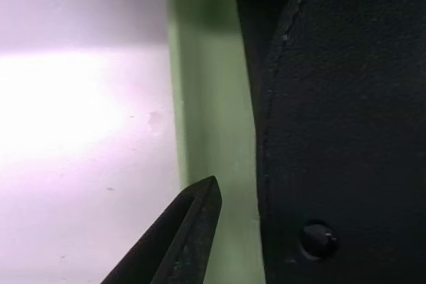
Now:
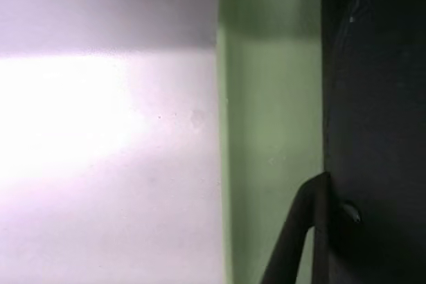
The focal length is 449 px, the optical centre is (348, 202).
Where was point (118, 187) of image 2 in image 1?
[73, 196]
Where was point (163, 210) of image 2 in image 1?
[122, 221]
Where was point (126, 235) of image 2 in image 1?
[84, 248]
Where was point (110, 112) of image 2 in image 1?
[61, 115]
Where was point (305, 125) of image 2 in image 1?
hidden
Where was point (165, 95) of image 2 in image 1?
[119, 96]
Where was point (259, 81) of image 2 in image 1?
[219, 79]
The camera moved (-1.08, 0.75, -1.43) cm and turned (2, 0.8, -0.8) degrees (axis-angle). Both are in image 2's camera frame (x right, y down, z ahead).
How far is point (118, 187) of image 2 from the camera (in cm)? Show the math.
Match in image 1: (73, 196)
Lens distortion: small
With the camera's turn undone = (73, 196) rotated by (-2, -0.8, 0.8) degrees = (64, 208)
Disparity in x = 64 - 118 = -54 px
Pixels from centre = 64 - 348 = -284 px
Depth = (focal length * move right - pixels from centre * move ahead) / disparity = (449 * (-1.08) - (-284) * (-1.43)) / (-54) = (-484.92 - 406.12) / (-54) = -891.04 / (-54) = 16.5 cm
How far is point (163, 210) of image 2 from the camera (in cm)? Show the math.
Match in image 1: (122, 221)
Lens distortion: small
With the camera's turn undone = (122, 221) rotated by (-2, -0.8, 0.8) degrees = (113, 234)
Disparity in x = 113 - 163 = -50 px
Pixels from centre = 113 - 348 = -235 px
Depth = (focal length * move right - pixels from centre * move ahead) / disparity = (449 * (-1.08) - (-235) * (-1.43)) / (-50) = (-484.92 - 336.05) / (-50) = -820.97 / (-50) = 16.4 cm
